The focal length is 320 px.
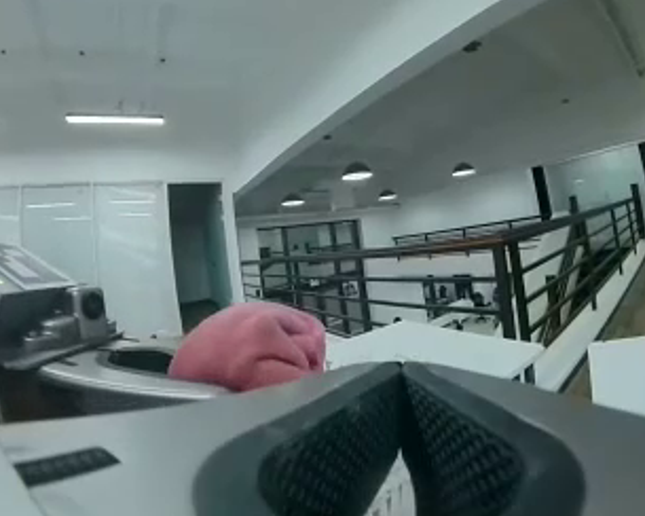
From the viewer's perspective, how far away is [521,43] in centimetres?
296.9

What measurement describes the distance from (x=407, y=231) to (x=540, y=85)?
434.4 centimetres

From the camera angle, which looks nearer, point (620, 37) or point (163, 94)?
point (620, 37)

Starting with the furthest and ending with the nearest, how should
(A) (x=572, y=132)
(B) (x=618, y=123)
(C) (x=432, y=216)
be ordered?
(C) (x=432, y=216) → (A) (x=572, y=132) → (B) (x=618, y=123)

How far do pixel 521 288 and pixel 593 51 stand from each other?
4.477m

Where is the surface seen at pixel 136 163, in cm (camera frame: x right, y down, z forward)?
(-283.6, -128.1, 448.3)

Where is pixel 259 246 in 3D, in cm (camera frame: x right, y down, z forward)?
(-138.7, -23.7, 709.4)

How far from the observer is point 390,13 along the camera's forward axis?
167.8 cm

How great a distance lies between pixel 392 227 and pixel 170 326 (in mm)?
5159

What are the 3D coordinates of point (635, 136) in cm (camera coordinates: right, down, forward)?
(528.8, -189.3, 347.0)

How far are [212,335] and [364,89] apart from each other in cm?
226.0

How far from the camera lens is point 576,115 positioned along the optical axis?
425.4 centimetres

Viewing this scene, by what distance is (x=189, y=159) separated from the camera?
4.816 m

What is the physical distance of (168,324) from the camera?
4781 mm

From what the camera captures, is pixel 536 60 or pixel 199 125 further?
pixel 199 125

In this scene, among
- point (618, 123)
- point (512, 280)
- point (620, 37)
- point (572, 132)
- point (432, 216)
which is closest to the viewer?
point (512, 280)

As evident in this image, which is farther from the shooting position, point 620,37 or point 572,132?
point 572,132

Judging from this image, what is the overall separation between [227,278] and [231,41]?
352.4cm

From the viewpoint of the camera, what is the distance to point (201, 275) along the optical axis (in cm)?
591.9

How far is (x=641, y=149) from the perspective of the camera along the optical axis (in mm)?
3716

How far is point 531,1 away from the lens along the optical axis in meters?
0.980

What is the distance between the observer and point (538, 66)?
11.418 feet

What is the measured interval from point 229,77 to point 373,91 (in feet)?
10.039
